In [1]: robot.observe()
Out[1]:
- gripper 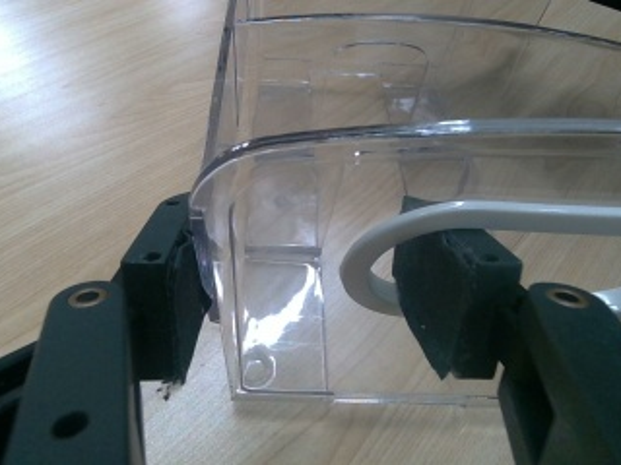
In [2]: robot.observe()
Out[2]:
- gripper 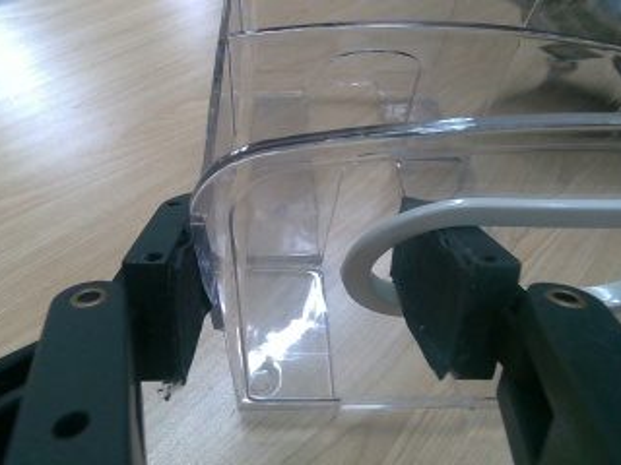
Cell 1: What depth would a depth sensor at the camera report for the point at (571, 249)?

10.0in

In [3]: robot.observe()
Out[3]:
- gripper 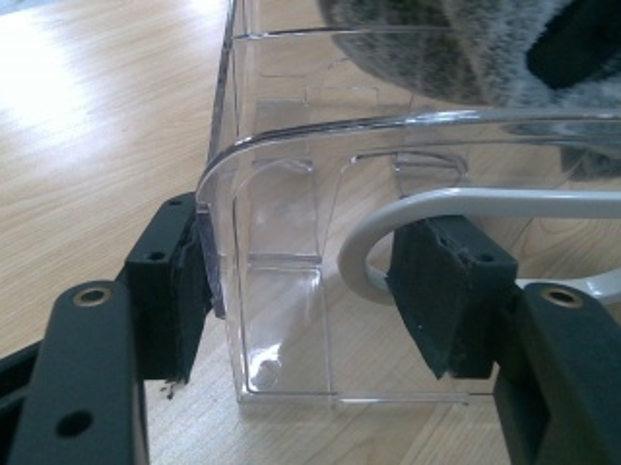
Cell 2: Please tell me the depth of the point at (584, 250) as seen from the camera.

9.9in

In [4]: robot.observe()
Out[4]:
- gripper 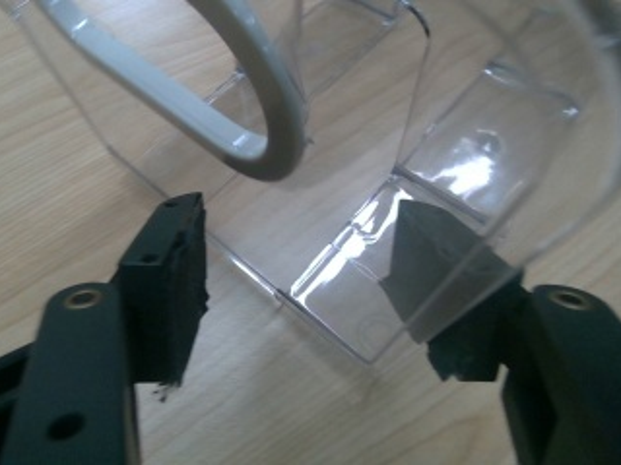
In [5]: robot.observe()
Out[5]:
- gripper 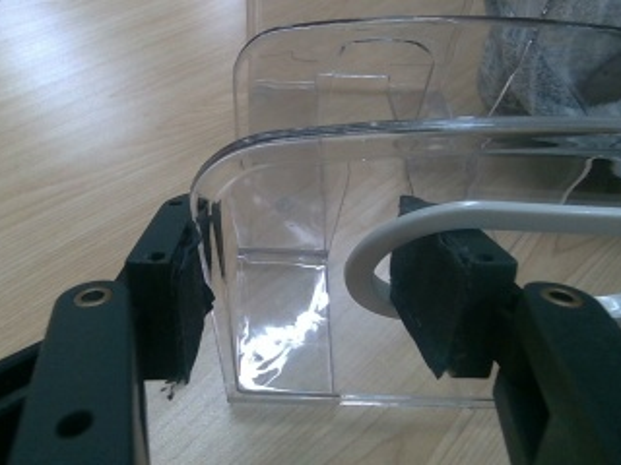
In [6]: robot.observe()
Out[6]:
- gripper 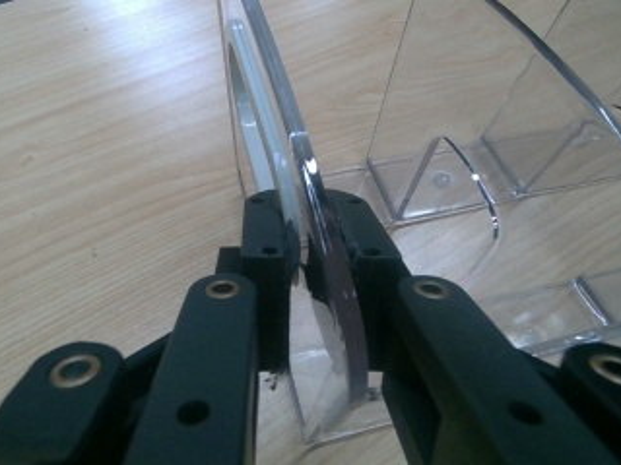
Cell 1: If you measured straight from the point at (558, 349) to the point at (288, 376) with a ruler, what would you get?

5.5in

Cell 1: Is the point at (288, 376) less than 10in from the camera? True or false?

true

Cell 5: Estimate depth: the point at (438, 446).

7.0in

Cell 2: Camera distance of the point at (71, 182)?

9.9in

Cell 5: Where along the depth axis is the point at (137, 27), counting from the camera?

14.2in

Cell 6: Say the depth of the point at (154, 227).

9.2in

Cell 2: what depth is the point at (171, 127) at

11.5in

